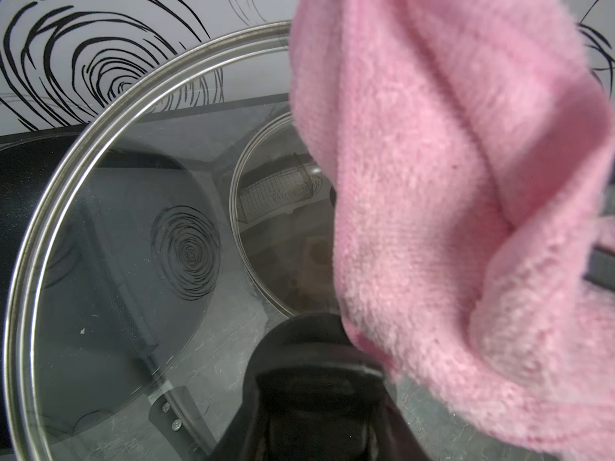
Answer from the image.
Question: distance from camera to point x=442, y=433, in inches? Reply in plain English.
Answer: The camera's distance to point x=442, y=433 comes out to 13.6 inches.

Question: distance from camera to point x=522, y=199, in inches? Reply in plain English.
Answer: The camera's distance to point x=522, y=199 comes out to 2.4 inches.

Question: distance from camera to point x=165, y=33, in inches? Reply in plain English.
Answer: The camera's distance to point x=165, y=33 comes out to 15.9 inches.

Question: distance from camera to point x=522, y=439, in inches? Reply in plain English.
Answer: The camera's distance to point x=522, y=439 comes out to 2.8 inches.

